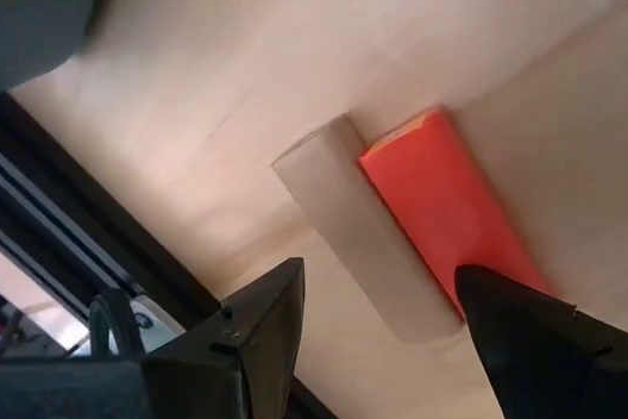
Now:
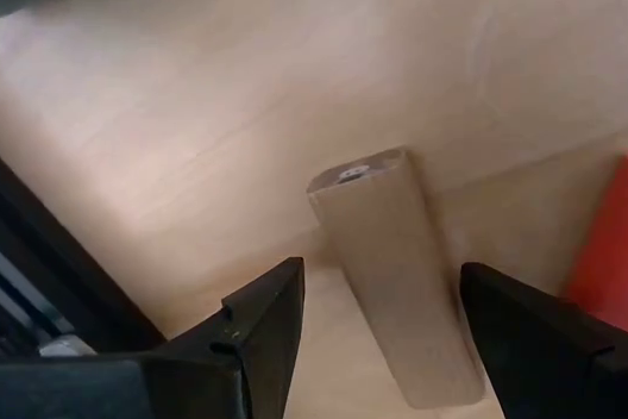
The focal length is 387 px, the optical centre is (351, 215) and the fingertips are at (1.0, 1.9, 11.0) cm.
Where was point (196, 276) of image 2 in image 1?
[227, 244]
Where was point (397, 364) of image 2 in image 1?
[381, 305]
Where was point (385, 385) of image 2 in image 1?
[376, 321]
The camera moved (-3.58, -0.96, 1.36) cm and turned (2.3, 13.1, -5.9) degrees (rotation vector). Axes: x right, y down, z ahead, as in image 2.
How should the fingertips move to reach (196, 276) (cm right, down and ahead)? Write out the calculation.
Same point in image 1: (227, 244)
Lens distortion: small
With the camera's turn undone = (227, 244) rotated by (-2.3, -13.1, 5.9) degrees = (116, 244)
Parallax in x = 116 - 196 = -80 px
Pixels from centre = 116 - 351 = -235 px
Depth = (focal length * move right - pixels from centre * move ahead) / parallax = (387 * (-3.58) - (-235) * 1.36) / (-80) = (-1385.46 - (-319.6)) / (-80) = -1065.86 / (-80) = 13.3 cm
Right of the camera = (x - centre x) * depth / focal length = (196 - 351) * 13.3 / 387 = -5.3 cm
Down from the camera = (y - centre y) * depth / focal length = (276 - 215) * 13.3 / 387 = 2.1 cm
Offset = (right, down, depth) - fingertips = (-5.3, 2.1, 13.3) - (1.0, 1.9, 11.0) = (-6.3, 0.2, 2.3) cm
Between the fingers? no
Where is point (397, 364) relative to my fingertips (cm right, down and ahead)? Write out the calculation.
Same point in image 1: (381, 305)
Lens distortion: small
With the camera's turn undone = (381, 305) rotated by (-2.3, -13.1, 5.9) degrees = (281, 321)
Parallax in x = 281 - 397 = -116 px
Pixels from centre = 281 - 351 = -70 px
Depth = (focal length * move right - pixels from centre * move ahead) / parallax = (387 * (-3.58) - (-70) * 1.36) / (-116) = (-1385.46 - (-95.2)) / (-116) = -1290.26 / (-116) = 11.1 cm
Right of the camera = (x - centre x) * depth / focal length = (397 - 351) * 11.1 / 387 = 1.3 cm
Down from the camera = (y - centre y) * depth / focal length = (364 - 215) * 11.1 / 387 = 4.3 cm
Offset = (right, down, depth) - fingertips = (1.3, 4.3, 11.1) - (1.0, 1.9, 11.0) = (0.3, 2.4, 0.1) cm
Between the fingers? no
